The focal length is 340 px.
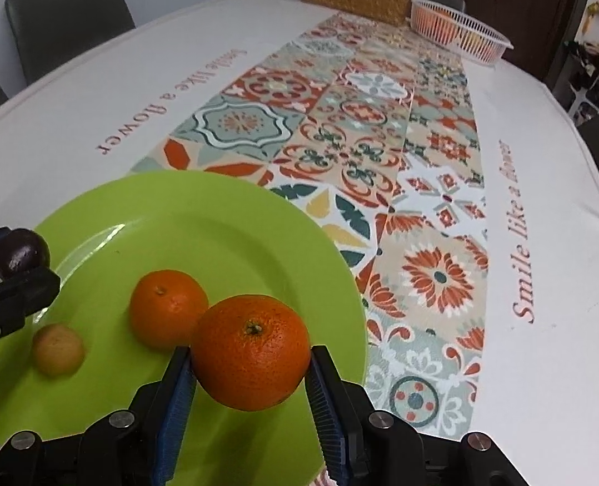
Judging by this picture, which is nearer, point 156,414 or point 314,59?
point 156,414

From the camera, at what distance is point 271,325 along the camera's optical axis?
10.6 cm

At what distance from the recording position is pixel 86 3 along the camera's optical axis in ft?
2.137

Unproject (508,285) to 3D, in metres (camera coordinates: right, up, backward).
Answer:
(0.167, -0.030, -0.233)

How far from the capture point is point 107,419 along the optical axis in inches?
2.66

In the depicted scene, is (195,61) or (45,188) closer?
(45,188)

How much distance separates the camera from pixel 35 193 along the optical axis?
0.220m

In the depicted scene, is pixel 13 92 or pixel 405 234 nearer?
pixel 405 234

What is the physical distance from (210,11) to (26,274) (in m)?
0.685

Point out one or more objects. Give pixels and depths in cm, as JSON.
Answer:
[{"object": "large orange", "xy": [250, 352], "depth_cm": 10.0}]

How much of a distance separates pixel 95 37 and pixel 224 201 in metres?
0.921

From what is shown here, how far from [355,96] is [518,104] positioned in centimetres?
38.6

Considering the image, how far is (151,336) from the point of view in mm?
146

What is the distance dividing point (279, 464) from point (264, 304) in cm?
7.7

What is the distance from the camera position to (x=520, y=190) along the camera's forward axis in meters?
0.319

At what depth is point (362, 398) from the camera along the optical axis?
9.0 centimetres

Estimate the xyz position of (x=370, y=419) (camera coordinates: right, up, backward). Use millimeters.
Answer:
(20, -44, -78)

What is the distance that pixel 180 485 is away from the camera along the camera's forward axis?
0.378ft
